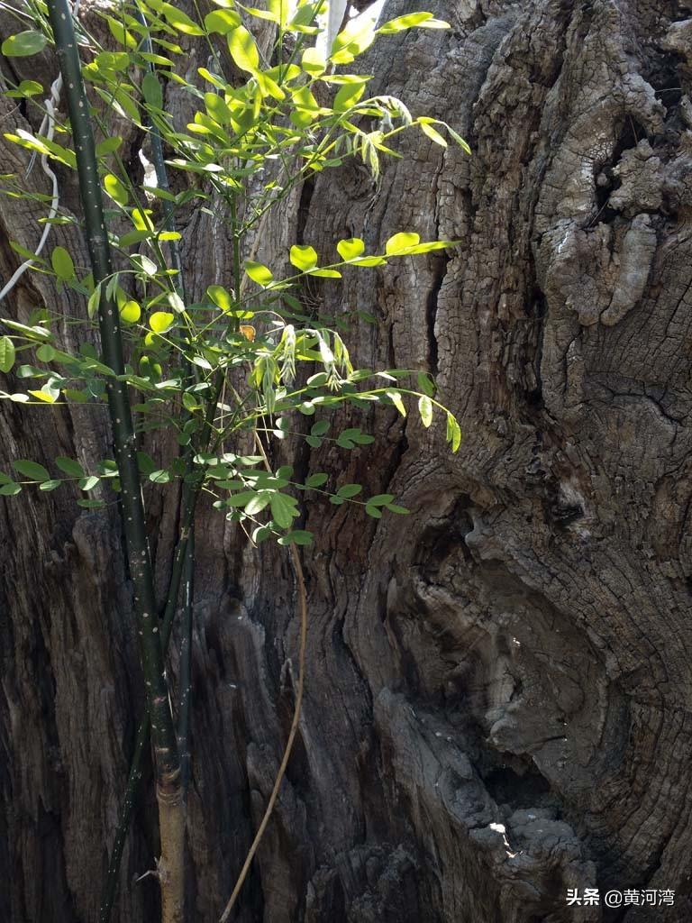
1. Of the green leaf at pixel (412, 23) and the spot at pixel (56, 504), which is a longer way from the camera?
The spot at pixel (56, 504).
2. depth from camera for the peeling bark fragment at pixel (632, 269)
1.090 m.
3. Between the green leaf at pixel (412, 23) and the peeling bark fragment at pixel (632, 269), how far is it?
0.324 m.
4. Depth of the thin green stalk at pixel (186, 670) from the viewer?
1.160 m.
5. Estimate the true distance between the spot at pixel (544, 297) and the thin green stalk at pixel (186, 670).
0.481 m.
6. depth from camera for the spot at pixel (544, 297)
1.131 m.
